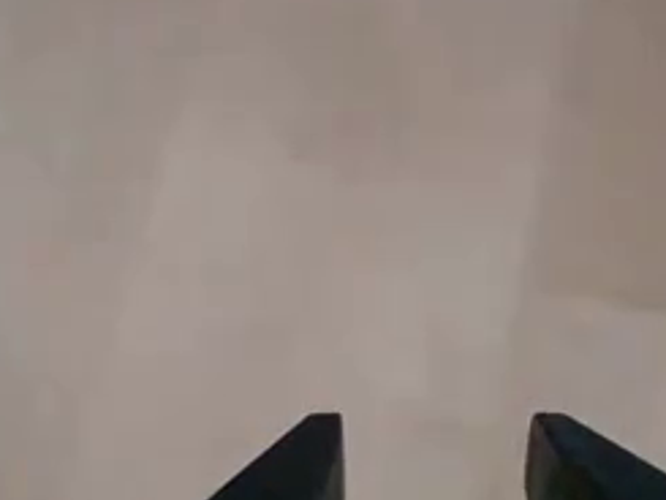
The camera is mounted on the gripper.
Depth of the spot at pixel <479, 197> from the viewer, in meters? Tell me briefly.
Estimated at 0.215 meters.
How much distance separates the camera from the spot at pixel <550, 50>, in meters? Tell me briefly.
The spot at pixel <550, 50> sits about 0.227 meters away.
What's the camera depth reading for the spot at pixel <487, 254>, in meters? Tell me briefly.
The camera is 0.210 meters from the spot at pixel <487, 254>.
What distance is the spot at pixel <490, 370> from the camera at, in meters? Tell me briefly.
Depth: 0.200 meters.
